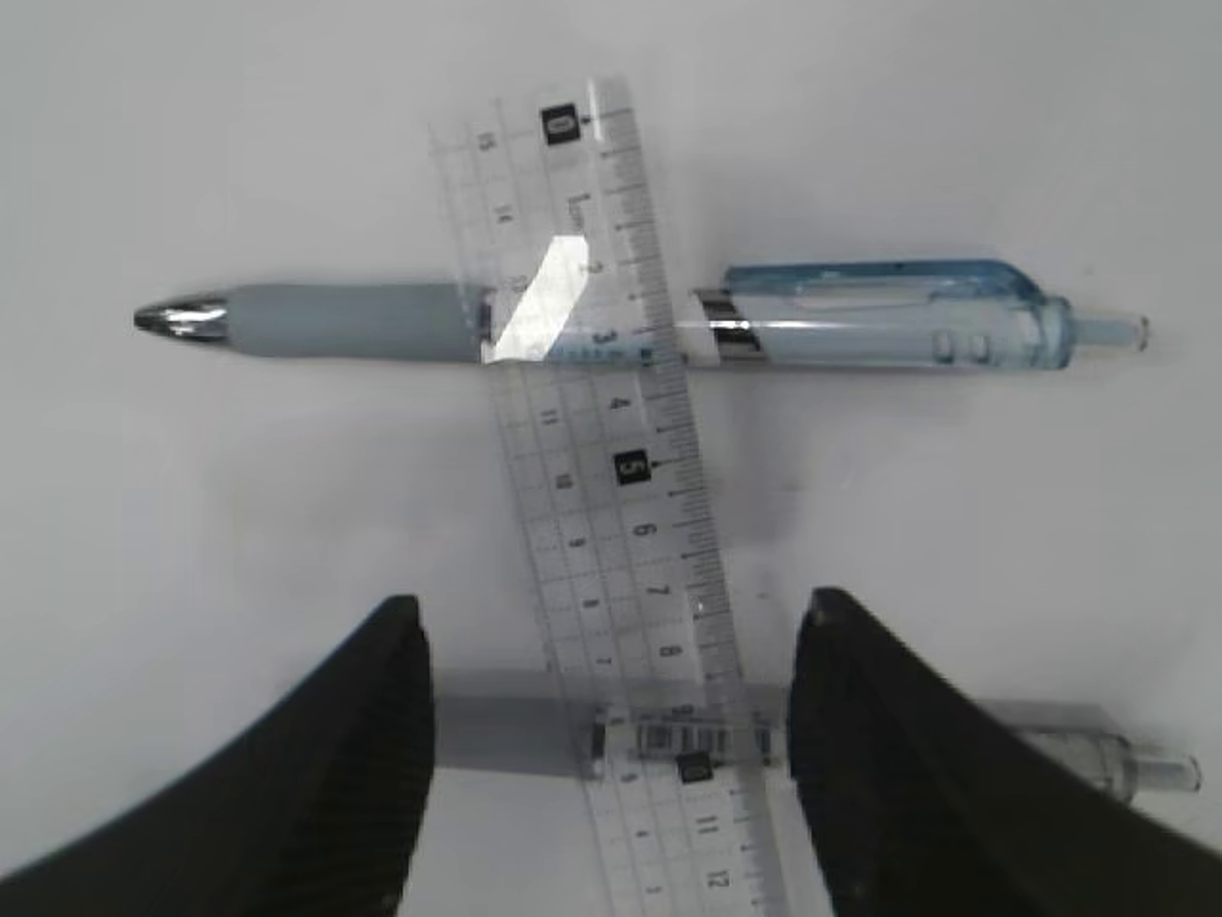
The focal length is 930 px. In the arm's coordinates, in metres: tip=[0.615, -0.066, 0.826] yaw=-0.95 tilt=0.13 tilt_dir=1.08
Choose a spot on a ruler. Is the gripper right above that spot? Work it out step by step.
Ruler: pixel (621, 495)
Where the gripper would land: (613, 528)
Offset right in the picture: about 0.001 m
Offset up in the picture: about 0.004 m
Picture right, in the arm's axes = (cos(yaw), sin(yaw)) = (cos(-0.95), sin(-0.95)) = (0.582, -0.813)
Picture up, in the arm's axes = (-sin(yaw), cos(yaw)) = (0.813, 0.582)
Move = offset right * picture right + offset up * picture up = 0.001 * (0.582, -0.813) + 0.004 * (0.813, 0.582) = (0.004, 0.002) m
Goal = tip + move = (0.615, -0.066) + (0.004, 0.002) = (0.619, -0.064) m
Length of the move = sqrt(0.004^2 + 0.002^2) = 0.004 m
Lined up (within 0.02 m)? 0.004 < 0.02, so yes
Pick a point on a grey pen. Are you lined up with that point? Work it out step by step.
Grey pen: pixel (552, 736)
Where the gripper would land: (613, 528)
Offset right in the picture: about -0.010 m
Offset up in the picture: about -0.035 m
Picture right, in the arm's axes = (cos(yaw), sin(yaw)) = (cos(-0.95), sin(-0.95)) = (0.582, -0.813)
Picture up, in the arm's axes = (-sin(yaw), cos(yaw)) = (0.813, 0.582)
Move = offset right * picture right + offset up * picture up = -0.010 * (0.582, -0.813) + (-0.035) * (0.813, 0.582) = (-0.034, -0.012) m
Goal = tip + move = (0.615, -0.066) + (-0.034, -0.012) = (0.581, -0.078) m
Length of the move = sqrt((-0.034)^2 + (-0.012)^2) = 0.036 m
Lined up (within 0.02 m)? 0.036 >= 0.02, so no
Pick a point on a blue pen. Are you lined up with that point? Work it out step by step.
Blue pen: pixel (411, 323)
Where the gripper would land: (613, 528)
Offset right in the picture: about -0.031 m
Offset up in the picture: about 0.032 m
Picture right, in the arm's axes = (cos(yaw), sin(yaw)) = (cos(-0.95), sin(-0.95)) = (0.582, -0.813)
Picture up, in the arm's axes = (-sin(yaw), cos(yaw)) = (0.813, 0.582)
Move = offset right * picture right + offset up * picture up = -0.031 * (0.582, -0.813) + 0.032 * (0.813, 0.582) = (0.008, 0.044) m
Goal = tip + move = (0.615, -0.066) + (0.008, 0.044) = (0.623, -0.022) m
Length of the move = sqrt(0.008^2 + 0.044^2) = 0.045 m
Lined up (within 0.02 m)? 0.045 >= 0.02, so no
